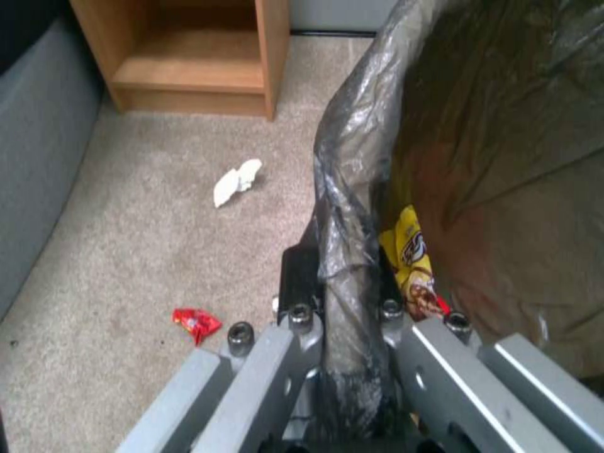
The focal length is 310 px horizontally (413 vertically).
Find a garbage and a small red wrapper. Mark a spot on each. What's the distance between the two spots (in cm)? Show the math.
Garbage: pixel (236, 181), depth ≈ 64.8 cm
Small red wrapper: pixel (198, 323), depth ≈ 51.2 cm
Difference across the image ≈ 19.6 cm
Depth difference = 64.8 - 51.2 = 13.6 cm
Total distance = √(difference across the image² + depth difference²) = √(19.6² + 13.6²) = 23.9 cm
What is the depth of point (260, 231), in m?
0.614
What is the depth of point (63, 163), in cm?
63.6
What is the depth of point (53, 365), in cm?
48.6
